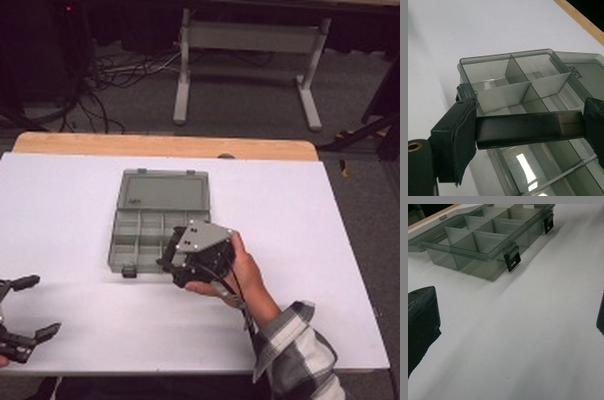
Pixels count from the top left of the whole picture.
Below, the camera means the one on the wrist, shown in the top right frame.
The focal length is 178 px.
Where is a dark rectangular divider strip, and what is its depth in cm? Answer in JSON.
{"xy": [528, 130], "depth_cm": 8.4}
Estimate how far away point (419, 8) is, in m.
0.303
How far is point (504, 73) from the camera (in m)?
0.242
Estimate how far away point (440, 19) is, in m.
0.300
